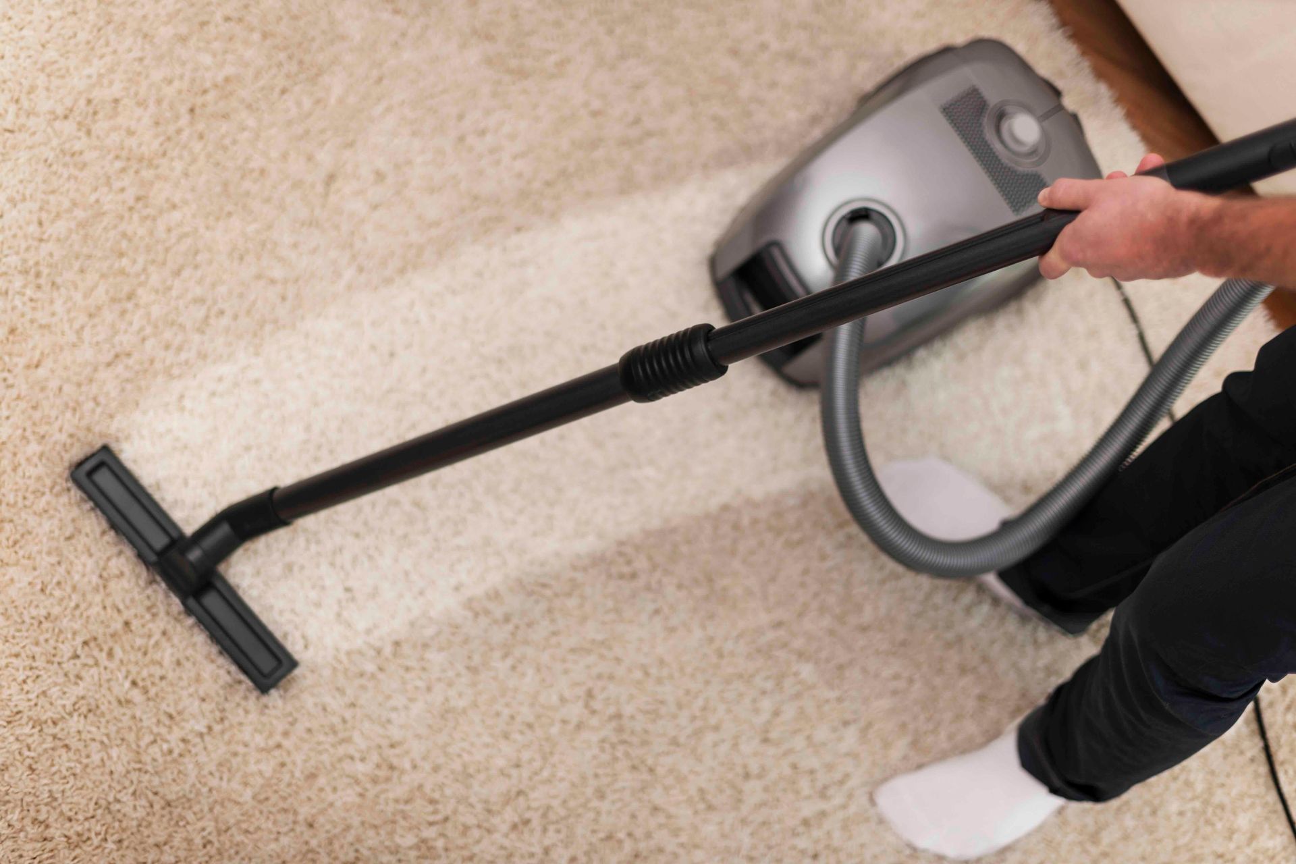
Q1. Calculate the distance from the vacuum nozzle head at (180, 578) to the silver vacuum canister at (914, 194).
Options: 3 ft | 6 ft
A1. 3 ft

Q2. Check whether the width of the silver vacuum canister at (914, 194) is under 2 ft.
Options: No | Yes
A2. Yes

Q3. So how long's the vacuum nozzle head at (180, 578), in feet? A rough figure will do.
A3. 1 ft

